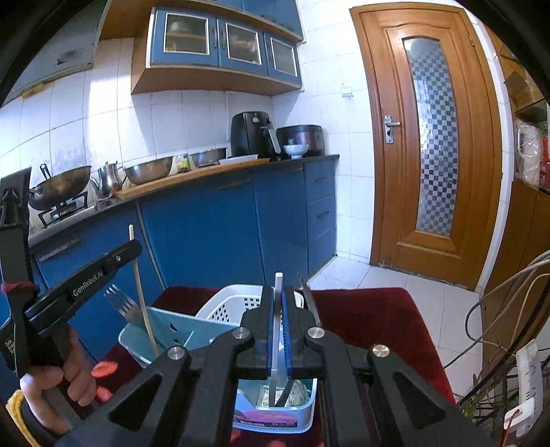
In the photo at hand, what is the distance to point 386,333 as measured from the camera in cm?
29.1

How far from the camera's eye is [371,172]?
124.9cm

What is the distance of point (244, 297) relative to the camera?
1.081 ft

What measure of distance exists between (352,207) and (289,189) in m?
0.619

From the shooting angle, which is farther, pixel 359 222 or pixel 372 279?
pixel 359 222

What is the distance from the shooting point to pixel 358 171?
1.305 m

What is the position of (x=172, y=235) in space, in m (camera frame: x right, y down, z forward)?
(-0.339, -0.010, 0.633)

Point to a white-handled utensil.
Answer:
(277, 285)

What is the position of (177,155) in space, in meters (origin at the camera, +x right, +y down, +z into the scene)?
(-0.555, -0.468, 1.031)

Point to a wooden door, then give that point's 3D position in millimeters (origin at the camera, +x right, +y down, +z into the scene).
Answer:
[433,138], at (929, -593, 876)

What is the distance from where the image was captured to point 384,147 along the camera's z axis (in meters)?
1.113

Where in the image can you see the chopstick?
(140, 292)

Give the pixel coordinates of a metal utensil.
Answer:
(309, 296)

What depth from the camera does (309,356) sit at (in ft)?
0.228

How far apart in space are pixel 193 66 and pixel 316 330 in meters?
1.104

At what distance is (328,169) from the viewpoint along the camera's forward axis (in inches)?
52.14

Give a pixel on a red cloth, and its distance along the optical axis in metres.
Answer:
(361, 316), 0.339 metres

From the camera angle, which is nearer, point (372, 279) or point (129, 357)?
point (129, 357)

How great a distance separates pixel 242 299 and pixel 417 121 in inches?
52.19

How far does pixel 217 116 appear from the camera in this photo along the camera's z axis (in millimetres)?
1166

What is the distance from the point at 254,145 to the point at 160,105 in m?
0.613

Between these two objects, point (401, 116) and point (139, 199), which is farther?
point (401, 116)

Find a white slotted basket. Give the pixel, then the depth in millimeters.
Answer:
[234,303], 328 millimeters
